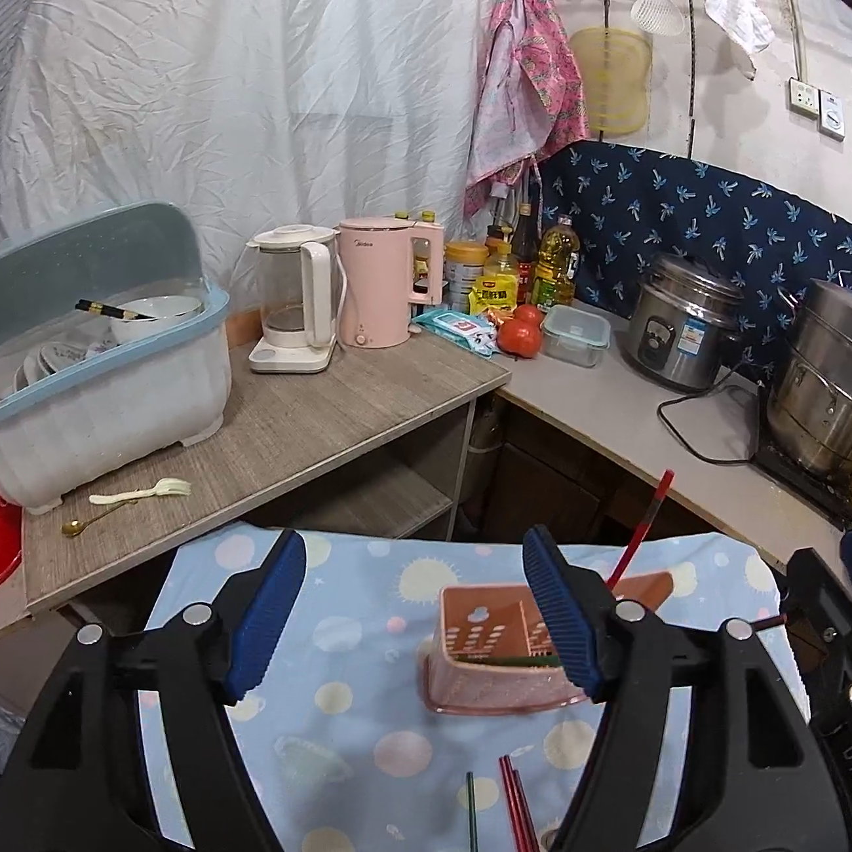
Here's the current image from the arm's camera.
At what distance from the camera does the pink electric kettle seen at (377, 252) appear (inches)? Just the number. 25.2
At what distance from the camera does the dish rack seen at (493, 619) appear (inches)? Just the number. 11.2
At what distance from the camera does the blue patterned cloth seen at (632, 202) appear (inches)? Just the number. 33.9
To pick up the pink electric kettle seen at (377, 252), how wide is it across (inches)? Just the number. 6.6
